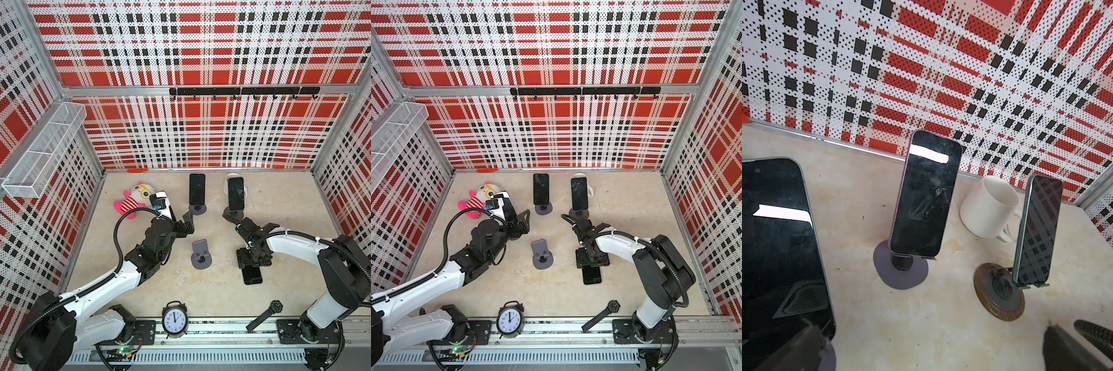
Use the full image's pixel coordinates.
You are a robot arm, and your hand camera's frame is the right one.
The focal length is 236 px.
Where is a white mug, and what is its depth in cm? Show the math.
Position in the image: (987, 210)
Opposite edges: (982, 237), (1000, 179)
Span in pixels = sqrt((1000 - 982)^2 + (237 - 179)^2) = 61 px
Real span: about 11.5 cm
Distance from the camera = focal length * real span / span in pixels = 236 * 11.5 / 61 = 44.5 cm
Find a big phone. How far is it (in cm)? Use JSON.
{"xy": [751, 260], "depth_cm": 16.5}
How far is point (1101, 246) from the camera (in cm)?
63.0
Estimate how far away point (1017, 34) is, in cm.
44.7
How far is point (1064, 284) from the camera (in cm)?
47.2
